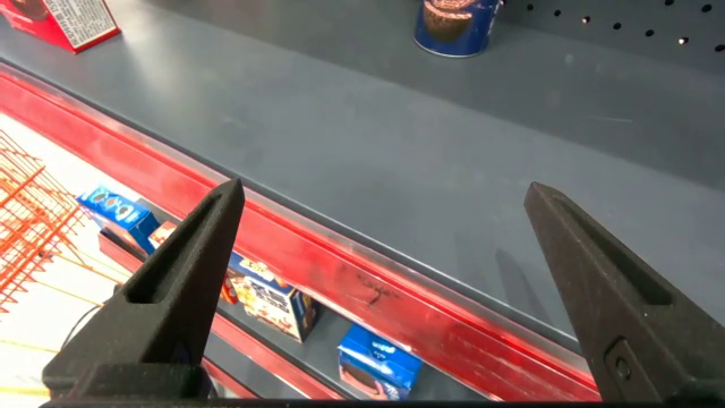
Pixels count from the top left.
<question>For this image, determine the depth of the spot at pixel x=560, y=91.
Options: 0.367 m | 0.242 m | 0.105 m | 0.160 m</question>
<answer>0.242 m</answer>
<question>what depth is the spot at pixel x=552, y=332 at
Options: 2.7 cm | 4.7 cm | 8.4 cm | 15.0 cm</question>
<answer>15.0 cm</answer>
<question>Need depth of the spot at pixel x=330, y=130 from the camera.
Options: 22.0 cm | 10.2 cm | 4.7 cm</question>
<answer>22.0 cm</answer>
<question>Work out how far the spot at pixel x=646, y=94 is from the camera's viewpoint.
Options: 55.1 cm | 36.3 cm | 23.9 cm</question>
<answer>23.9 cm</answer>
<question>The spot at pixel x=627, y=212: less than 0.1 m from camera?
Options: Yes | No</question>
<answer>No</answer>
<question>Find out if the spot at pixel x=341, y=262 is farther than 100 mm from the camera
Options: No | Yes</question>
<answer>Yes</answer>
